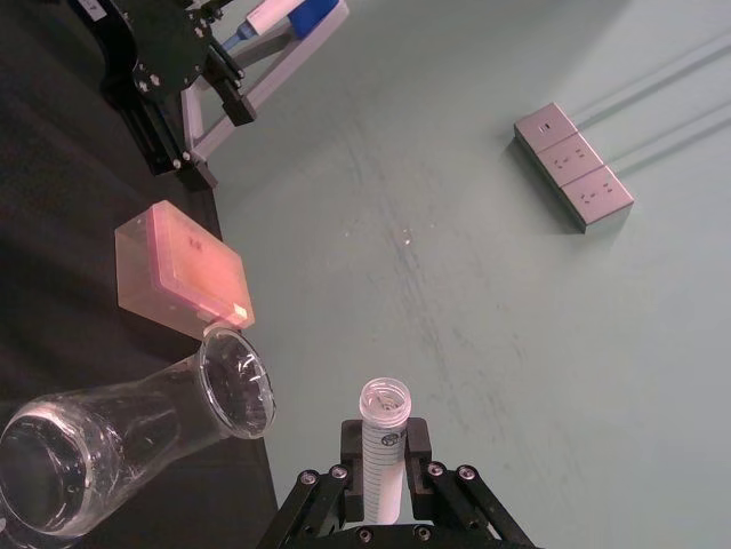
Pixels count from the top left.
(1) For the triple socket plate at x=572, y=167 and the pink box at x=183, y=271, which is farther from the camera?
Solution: the triple socket plate
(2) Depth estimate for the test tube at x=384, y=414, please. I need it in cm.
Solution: 14.8 centimetres
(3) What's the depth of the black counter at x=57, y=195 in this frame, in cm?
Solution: 33.7 centimetres
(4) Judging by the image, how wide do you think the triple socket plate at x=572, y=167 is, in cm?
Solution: 8.9 centimetres
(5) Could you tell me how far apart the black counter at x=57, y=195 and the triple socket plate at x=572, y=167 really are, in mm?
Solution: 772 millimetres
